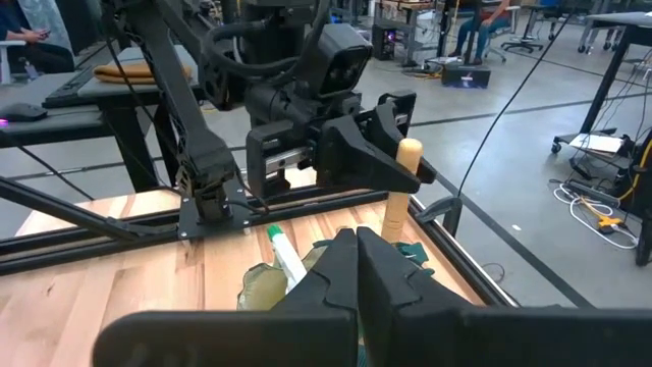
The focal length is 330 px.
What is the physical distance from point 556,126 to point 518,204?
5.085 ft

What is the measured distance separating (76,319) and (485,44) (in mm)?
5289

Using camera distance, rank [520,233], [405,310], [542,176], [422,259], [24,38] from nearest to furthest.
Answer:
1. [405,310]
2. [422,259]
3. [520,233]
4. [542,176]
5. [24,38]

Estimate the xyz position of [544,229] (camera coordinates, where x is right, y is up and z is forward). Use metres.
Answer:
(1.286, -0.258, 1.897)

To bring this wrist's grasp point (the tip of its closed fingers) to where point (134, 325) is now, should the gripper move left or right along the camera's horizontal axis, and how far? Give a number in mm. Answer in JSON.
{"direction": "left", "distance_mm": 30}

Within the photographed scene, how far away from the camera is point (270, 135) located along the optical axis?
0.758ft

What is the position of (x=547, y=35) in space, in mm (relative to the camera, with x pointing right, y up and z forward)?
(4110, 2747, 5971)

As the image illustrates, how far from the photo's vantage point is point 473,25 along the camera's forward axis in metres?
4.411

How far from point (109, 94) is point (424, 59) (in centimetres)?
493.5

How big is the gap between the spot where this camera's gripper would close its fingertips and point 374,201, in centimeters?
58.1

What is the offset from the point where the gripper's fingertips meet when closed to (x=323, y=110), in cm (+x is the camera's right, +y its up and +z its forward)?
(-1.0, 8.0, 16.3)

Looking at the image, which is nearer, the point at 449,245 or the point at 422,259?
the point at 422,259

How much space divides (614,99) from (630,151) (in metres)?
1.500

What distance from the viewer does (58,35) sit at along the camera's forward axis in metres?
3.530

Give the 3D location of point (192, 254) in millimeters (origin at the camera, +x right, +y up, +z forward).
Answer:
(-224, -118, 562)

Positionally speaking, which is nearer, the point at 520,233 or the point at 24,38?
the point at 520,233

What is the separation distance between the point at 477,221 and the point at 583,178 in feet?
3.269

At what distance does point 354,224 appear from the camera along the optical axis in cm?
62.3

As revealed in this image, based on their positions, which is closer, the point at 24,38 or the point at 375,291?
the point at 375,291

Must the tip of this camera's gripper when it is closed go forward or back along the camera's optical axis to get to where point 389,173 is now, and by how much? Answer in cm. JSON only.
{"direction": "forward", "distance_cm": 13.6}

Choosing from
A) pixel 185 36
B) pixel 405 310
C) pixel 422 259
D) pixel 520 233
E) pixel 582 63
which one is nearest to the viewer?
pixel 405 310

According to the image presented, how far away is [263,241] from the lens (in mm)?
588

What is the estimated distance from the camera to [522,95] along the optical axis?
388.0 cm

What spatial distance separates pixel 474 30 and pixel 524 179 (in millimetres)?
2973

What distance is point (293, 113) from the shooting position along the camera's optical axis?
0.910ft

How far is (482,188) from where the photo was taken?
7.447ft

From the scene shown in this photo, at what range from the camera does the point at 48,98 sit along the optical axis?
957mm
